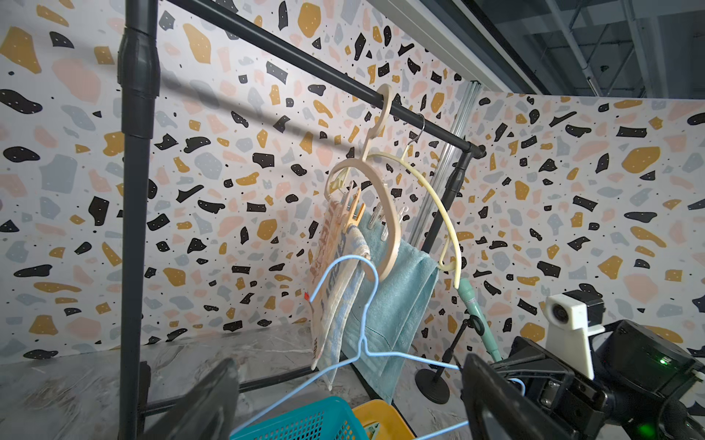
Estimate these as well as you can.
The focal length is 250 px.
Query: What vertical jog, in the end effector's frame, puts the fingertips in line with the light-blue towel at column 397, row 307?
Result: 24.1 centimeters down
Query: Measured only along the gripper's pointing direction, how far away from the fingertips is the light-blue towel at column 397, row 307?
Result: around 28.4 centimeters
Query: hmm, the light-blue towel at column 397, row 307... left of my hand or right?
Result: right
